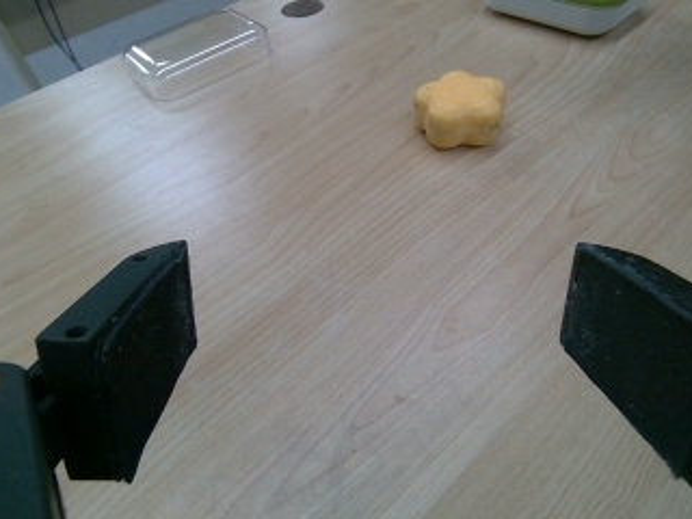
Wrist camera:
Where along the depth axis is the point at (608, 81), counting from the camera?
(A) 7.7 in
(B) 28.4 in
(C) 4.0 in
(D) 14.8 in
(D)

ok so the point at (569, 31) and the point at (61, 301), which one is further away from the camera in this shot
(A) the point at (569, 31)
(B) the point at (61, 301)
(A)

How far from the camera would you say the point at (407, 236) is?
(A) 5.0 in
(B) 11.6 in
(C) 7.6 in
(B)

What's the camera's distance to the point at (591, 295)?
(A) 2.0 in
(B) 6.9 in
(C) 3.7 in
(C)

How far is the point at (595, 290) from where the picture was taken?
(A) 7.7 in
(B) 3.6 in
(B)

How far is the point at (301, 111) from the point at (595, 290)?
(A) 27.5 in
(B) 13.2 in
(B)

What's the z-distance of the point at (301, 111) from the camera?
(A) 15.4 in
(B) 9.7 in
(C) 6.1 in
(D) 3.9 in
(A)

